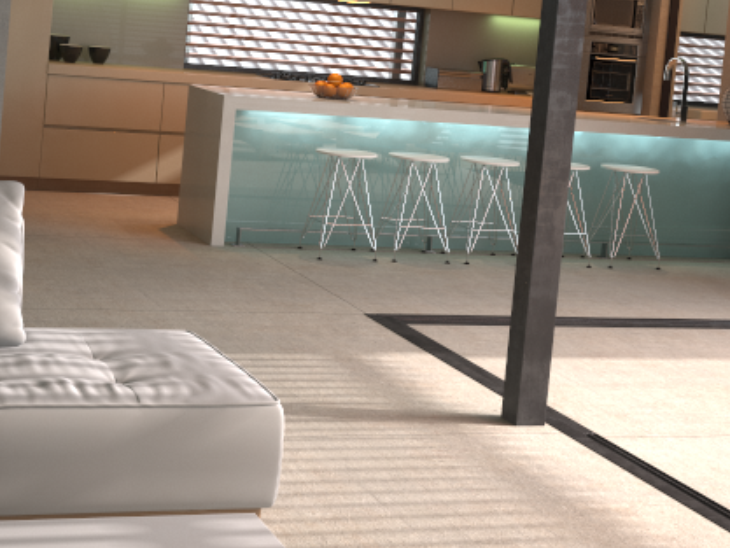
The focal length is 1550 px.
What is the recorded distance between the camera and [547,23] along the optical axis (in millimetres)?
5637

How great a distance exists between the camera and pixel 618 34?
483 inches

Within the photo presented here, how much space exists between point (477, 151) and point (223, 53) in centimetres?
284

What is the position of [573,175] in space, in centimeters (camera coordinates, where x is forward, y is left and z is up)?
(975, -131, 62)

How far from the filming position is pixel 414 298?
8.16 meters

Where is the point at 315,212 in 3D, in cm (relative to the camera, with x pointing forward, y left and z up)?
(958, 30, 38)

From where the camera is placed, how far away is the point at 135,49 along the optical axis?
11.5 m

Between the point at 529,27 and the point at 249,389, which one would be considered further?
the point at 529,27

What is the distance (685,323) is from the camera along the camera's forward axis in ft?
26.9

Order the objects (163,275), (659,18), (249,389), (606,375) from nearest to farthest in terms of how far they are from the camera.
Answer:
1. (249,389)
2. (606,375)
3. (163,275)
4. (659,18)

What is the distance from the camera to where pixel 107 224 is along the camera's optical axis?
31.5 ft

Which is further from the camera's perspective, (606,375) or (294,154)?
(294,154)

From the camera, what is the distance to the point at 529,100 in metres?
12.1

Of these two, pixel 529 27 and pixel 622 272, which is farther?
pixel 529 27

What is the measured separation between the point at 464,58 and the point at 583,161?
2568mm

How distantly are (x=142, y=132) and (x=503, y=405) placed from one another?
571cm

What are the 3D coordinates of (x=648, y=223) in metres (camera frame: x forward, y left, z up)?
(9.99, -1.82, 0.33)

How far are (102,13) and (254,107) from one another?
2718 millimetres

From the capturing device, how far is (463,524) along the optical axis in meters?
4.68

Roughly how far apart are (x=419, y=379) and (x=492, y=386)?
0.98 ft

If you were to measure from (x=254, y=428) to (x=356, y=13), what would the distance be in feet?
27.4

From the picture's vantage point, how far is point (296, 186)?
951 centimetres

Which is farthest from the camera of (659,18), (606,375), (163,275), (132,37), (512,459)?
(659,18)
